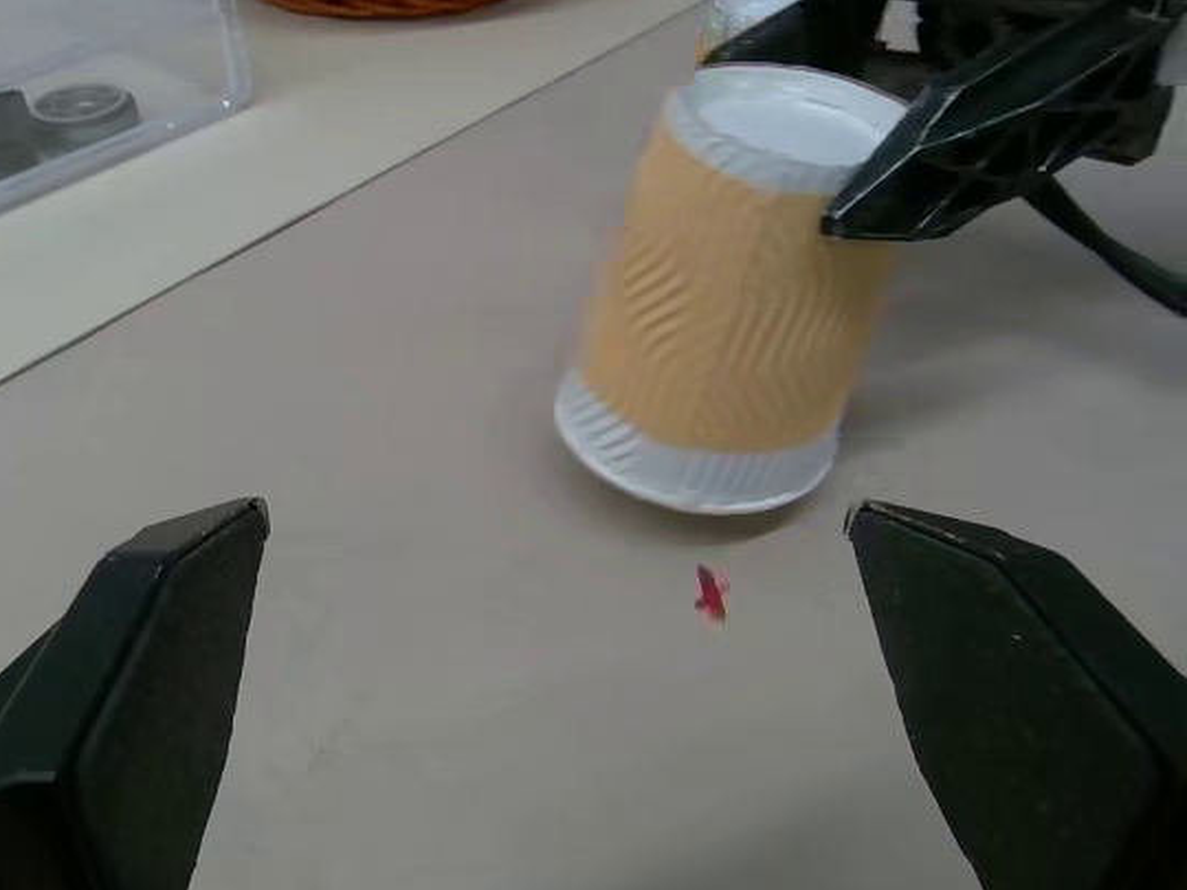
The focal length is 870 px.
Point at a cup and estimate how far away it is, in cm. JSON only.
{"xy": [730, 317], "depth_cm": 18.7}
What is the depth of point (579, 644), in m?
0.202
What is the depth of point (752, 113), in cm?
18.8
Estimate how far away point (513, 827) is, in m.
0.172
